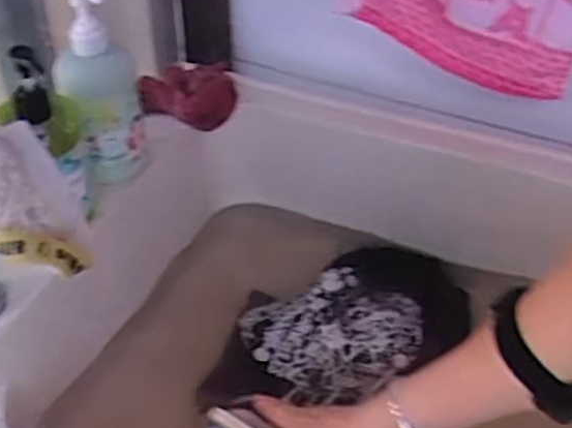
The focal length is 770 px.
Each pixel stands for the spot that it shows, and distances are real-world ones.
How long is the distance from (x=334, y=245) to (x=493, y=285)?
177mm

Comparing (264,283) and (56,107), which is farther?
(264,283)

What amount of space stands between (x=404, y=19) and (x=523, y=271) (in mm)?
287

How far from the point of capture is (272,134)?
2.701 ft

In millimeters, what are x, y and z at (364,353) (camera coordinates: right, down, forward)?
(77, 138, 764)

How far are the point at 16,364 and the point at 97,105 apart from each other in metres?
0.23

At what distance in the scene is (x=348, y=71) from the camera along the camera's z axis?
0.89 m

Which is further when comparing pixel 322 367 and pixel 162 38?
pixel 162 38

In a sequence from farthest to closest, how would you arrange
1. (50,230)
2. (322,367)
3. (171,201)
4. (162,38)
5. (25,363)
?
(162,38), (171,201), (322,367), (25,363), (50,230)

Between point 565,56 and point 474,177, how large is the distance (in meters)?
0.14

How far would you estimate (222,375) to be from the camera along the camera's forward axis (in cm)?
73.2

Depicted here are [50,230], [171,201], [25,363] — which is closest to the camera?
[50,230]

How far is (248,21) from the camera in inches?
37.25

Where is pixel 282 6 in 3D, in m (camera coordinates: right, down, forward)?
(-0.004, -0.244, 0.921)

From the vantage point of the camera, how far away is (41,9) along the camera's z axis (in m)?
0.91

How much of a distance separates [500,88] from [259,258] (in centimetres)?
31.2

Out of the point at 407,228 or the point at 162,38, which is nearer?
the point at 407,228

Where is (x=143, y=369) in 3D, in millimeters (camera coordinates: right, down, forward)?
(-154, 168, 815)

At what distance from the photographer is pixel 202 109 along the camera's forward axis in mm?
794

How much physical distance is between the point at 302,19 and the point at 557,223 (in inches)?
14.42

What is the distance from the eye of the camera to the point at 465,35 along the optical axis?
784 mm

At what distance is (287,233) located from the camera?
34.65 inches

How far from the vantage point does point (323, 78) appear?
0.92 m
